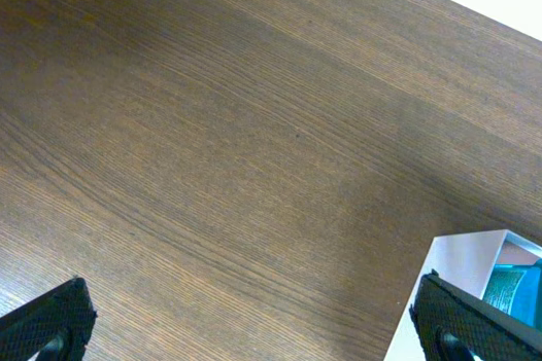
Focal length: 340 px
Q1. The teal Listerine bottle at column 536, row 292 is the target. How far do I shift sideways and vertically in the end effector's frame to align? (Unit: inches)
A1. Right 8 inches; down 4 inches

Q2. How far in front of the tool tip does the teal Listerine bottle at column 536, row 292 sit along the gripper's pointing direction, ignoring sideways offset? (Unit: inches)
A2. 4 inches

